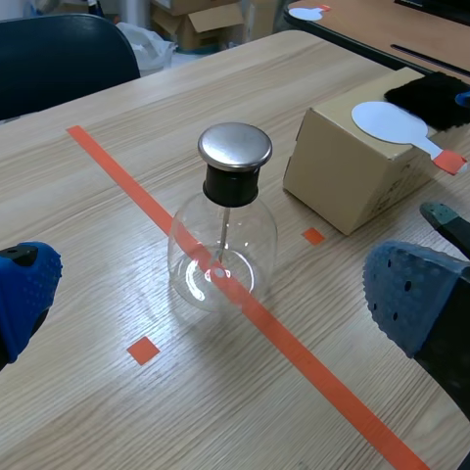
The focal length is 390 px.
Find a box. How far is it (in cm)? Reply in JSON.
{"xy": [197, 29], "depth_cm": 199.0}
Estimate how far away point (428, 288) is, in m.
0.08
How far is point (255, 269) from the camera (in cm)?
31.4
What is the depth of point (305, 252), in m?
0.39
